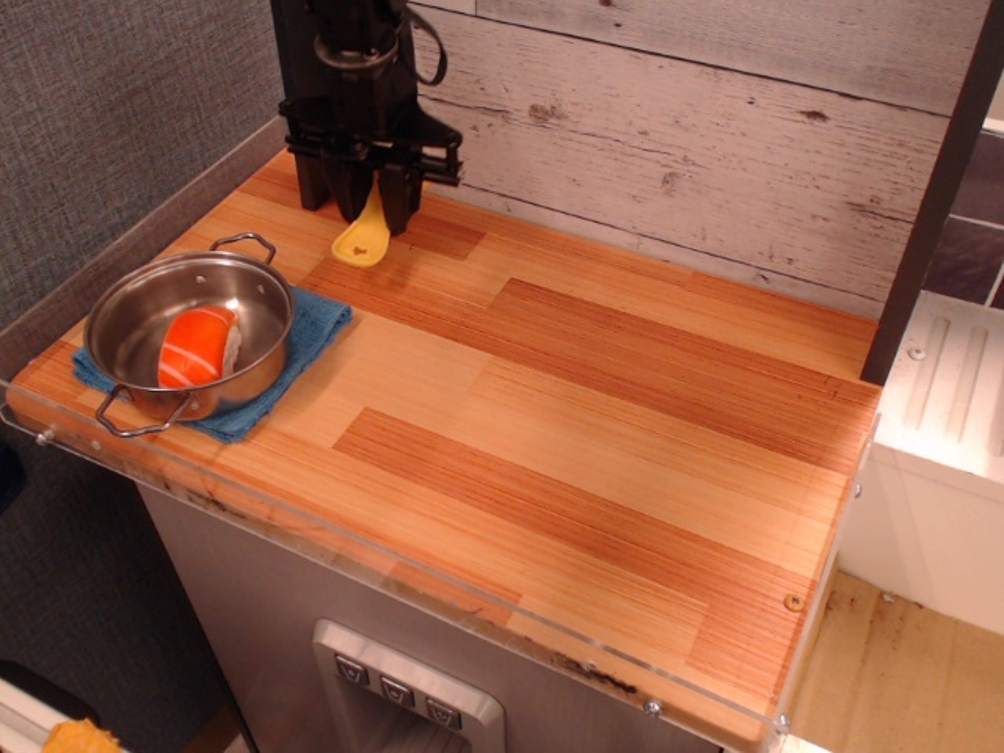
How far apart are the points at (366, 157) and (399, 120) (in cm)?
2.9
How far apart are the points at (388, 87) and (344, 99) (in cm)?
2.3
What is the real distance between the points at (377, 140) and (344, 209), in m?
0.06
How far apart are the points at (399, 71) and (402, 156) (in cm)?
4.3
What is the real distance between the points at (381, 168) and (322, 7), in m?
0.09
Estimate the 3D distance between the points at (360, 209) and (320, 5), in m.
0.13
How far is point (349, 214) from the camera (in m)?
0.54
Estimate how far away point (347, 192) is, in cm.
52.9
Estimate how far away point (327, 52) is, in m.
0.46
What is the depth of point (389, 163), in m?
0.51
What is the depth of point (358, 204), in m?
0.55
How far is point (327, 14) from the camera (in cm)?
44.8
